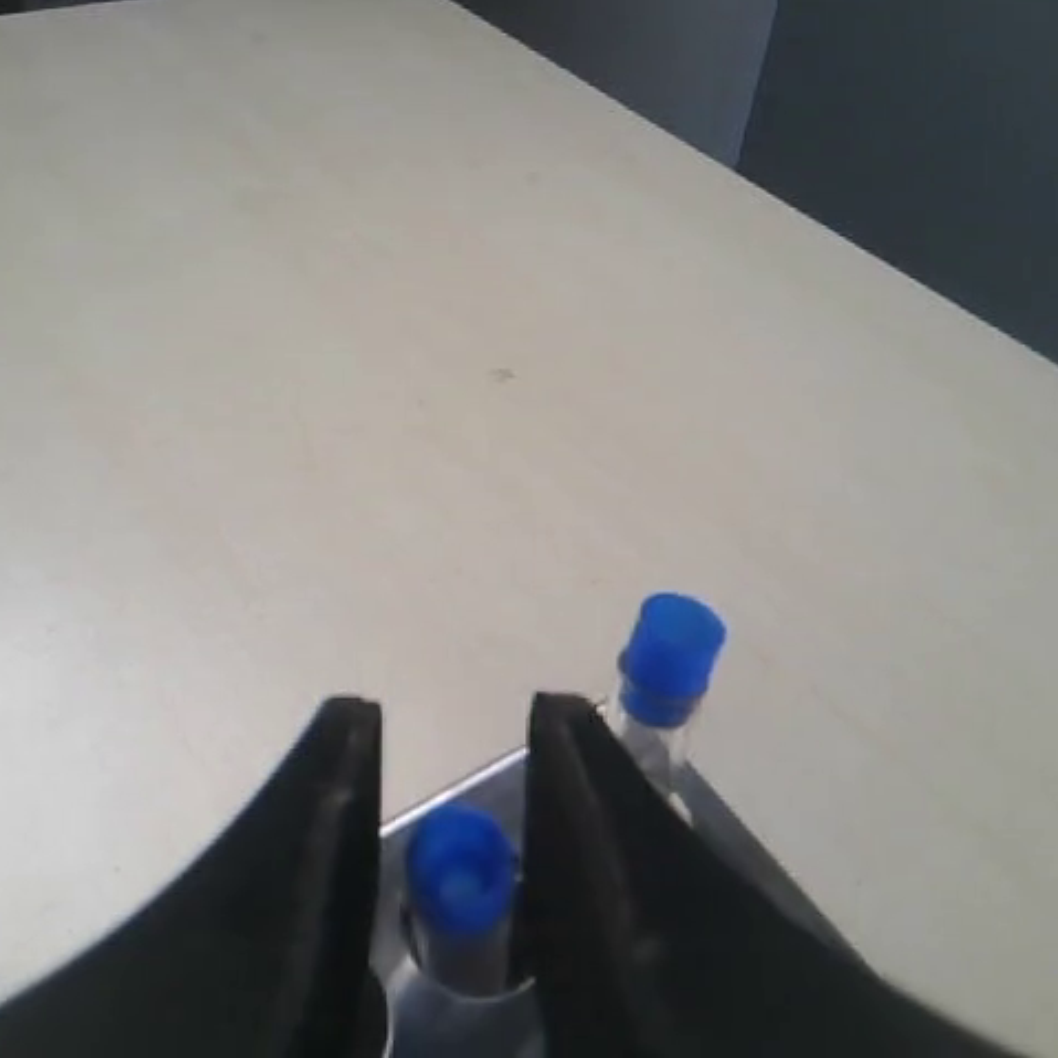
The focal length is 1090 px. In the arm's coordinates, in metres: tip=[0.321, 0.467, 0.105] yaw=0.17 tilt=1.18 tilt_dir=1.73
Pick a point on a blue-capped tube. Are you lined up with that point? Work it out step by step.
Blue-capped tube: pixel (462, 860)
Where the gripper would land if it went straight down: (457, 780)
Error right in the picture ≈ 0.000 m
Error up in the picture ≈ -0.009 m
Picture right, in the arm's axes = (cos(yaw), sin(yaw)) = (cos(0.17), sin(0.17)) = (0.986, 0.169)
Picture up, in the arm's axes = (-sin(yaw), cos(yaw)) = (-0.169, 0.986)
Move = error right × picture right + error up × picture up = 0.000 × (0.986, 0.169) + (-0.009) × (-0.169, 0.986) = (0.002, -0.009) m
Target = tip + move = (0.321, 0.467) + (0.002, -0.009) = (0.323, 0.458) m
Distance to move = √(0.002² + (-0.009)²) = 0.009 m
Lined up (within 0.02 m)? 0.009 < 0.02, so yes
